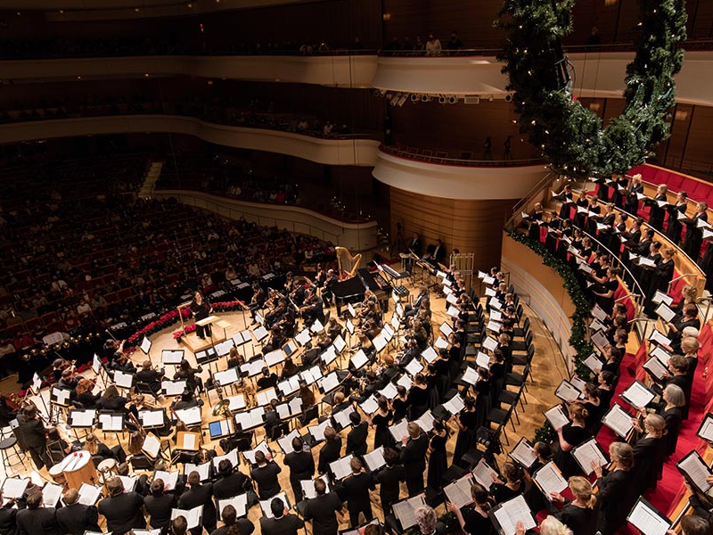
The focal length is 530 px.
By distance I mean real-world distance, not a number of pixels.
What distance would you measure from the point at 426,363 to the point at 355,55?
47.1ft

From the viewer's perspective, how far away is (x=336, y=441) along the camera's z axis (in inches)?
315

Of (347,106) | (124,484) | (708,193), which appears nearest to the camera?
(124,484)

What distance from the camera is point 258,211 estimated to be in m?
26.0

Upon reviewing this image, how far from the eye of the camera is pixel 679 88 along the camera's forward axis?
1283cm

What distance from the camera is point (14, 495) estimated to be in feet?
25.8

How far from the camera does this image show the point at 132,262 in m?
20.1

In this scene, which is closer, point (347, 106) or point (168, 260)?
point (168, 260)

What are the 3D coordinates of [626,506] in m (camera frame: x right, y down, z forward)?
(2.96, 2.61, 5.65)

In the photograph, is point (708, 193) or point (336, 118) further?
point (336, 118)

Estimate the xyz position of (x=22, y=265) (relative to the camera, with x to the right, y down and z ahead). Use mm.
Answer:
(-11786, -71, 19067)

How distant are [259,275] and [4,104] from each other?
1913 centimetres

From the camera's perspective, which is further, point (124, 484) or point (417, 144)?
point (417, 144)

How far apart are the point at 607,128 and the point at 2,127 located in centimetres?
2616

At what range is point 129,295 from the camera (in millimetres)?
18468

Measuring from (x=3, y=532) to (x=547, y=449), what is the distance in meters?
7.32

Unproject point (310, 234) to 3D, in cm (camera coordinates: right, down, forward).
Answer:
(-210, -149, 2443)

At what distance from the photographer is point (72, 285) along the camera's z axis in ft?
61.0

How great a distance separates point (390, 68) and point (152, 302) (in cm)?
1138

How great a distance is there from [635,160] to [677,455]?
22.3 feet

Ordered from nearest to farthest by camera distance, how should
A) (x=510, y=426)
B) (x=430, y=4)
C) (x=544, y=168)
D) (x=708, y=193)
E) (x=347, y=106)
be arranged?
(x=510, y=426), (x=708, y=193), (x=544, y=168), (x=430, y=4), (x=347, y=106)

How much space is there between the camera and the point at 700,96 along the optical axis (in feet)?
40.6

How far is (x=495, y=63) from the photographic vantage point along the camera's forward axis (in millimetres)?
16059
